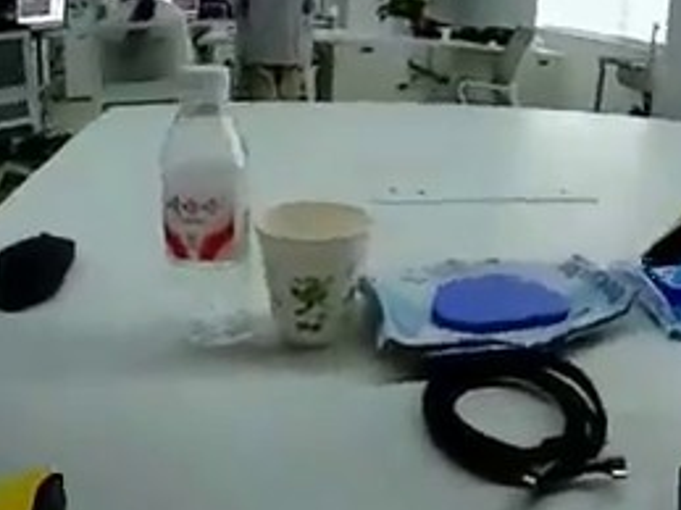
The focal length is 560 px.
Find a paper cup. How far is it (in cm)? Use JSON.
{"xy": [314, 243], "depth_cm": 32.4}
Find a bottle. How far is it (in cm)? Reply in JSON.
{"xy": [203, 216], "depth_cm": 31.2}
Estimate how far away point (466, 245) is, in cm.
52.3
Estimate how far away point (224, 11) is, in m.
3.265
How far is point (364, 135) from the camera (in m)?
0.897
